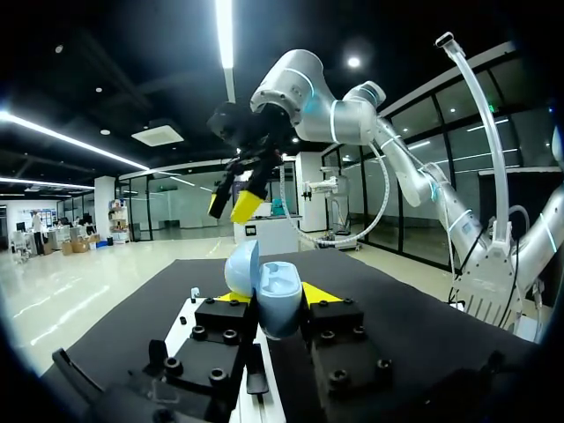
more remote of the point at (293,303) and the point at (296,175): The point at (296,175)
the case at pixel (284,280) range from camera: 10 cm
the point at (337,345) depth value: 6 cm
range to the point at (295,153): 491 cm
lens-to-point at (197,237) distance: 457 cm
